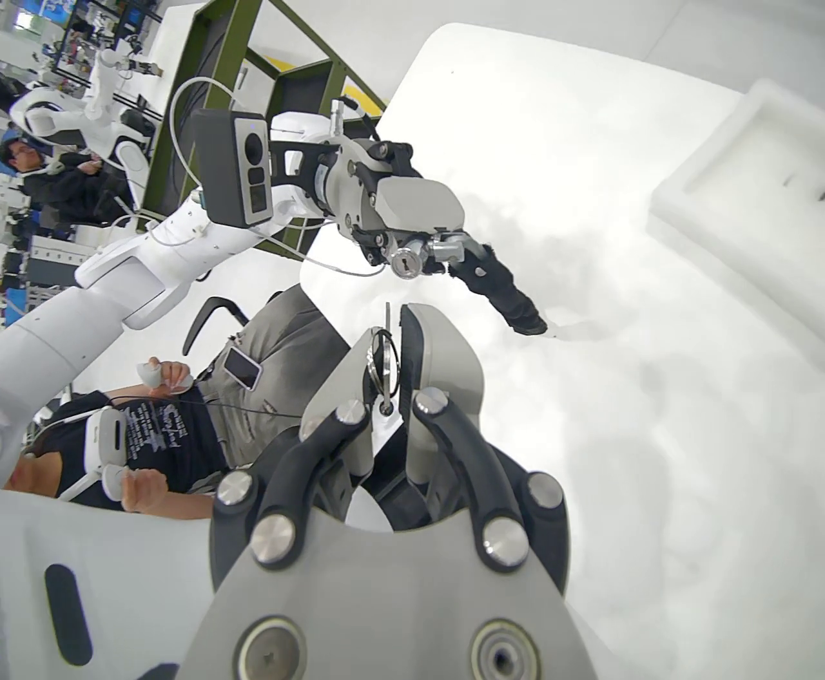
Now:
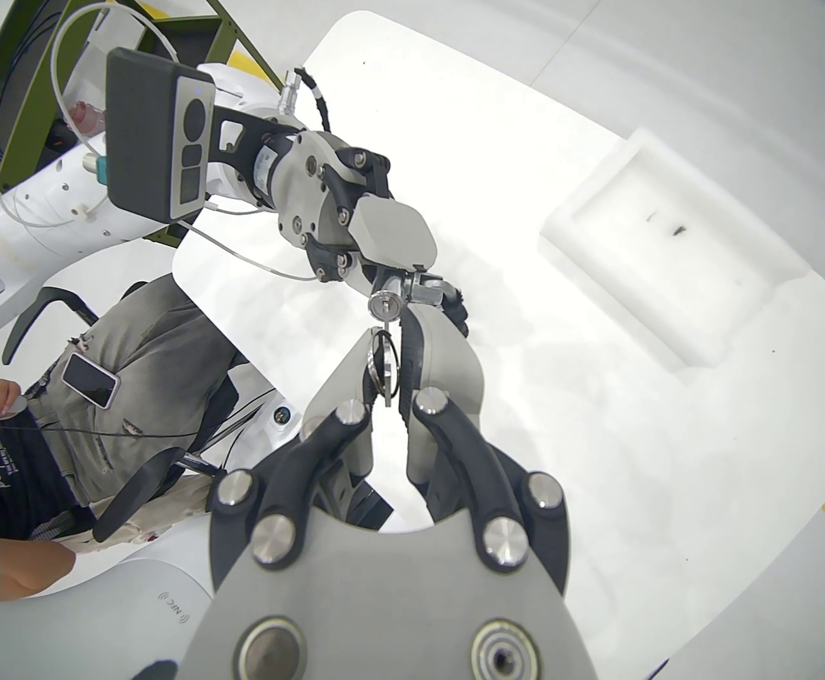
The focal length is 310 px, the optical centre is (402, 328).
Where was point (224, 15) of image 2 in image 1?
[334, 57]
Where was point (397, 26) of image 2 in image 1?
[481, 30]
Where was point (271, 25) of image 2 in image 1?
[376, 56]
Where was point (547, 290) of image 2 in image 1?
[657, 276]
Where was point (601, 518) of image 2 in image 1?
[725, 545]
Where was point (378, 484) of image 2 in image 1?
hidden
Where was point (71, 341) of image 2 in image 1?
[230, 338]
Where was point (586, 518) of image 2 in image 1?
[706, 543]
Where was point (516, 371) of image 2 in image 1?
[619, 368]
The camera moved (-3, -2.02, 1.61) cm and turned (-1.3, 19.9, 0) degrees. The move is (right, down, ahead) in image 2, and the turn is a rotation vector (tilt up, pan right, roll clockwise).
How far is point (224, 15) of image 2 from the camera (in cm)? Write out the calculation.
Match in image 1: (334, 57)
Lens distortion: too large to triangulate
Estimated depth ≈ 72.5 cm
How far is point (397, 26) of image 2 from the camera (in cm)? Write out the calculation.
Match in image 1: (481, 30)
Lens distortion: too large to triangulate
Estimated depth ≈ 47.8 cm
